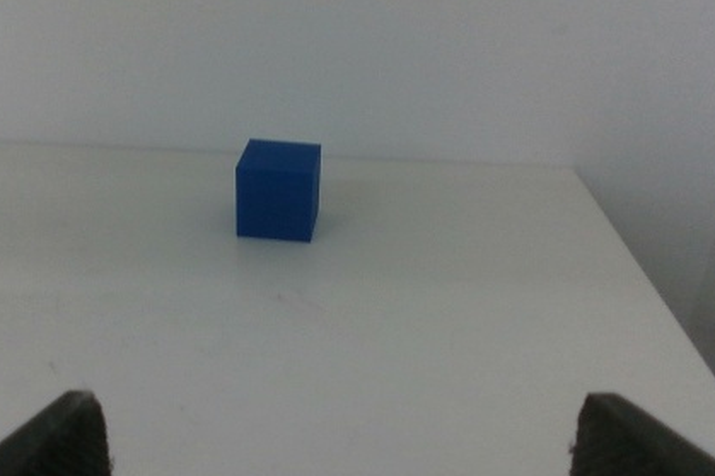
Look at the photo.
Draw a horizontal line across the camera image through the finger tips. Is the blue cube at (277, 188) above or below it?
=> above
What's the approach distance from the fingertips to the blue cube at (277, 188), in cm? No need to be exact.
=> 37cm
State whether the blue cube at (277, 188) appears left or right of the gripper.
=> left
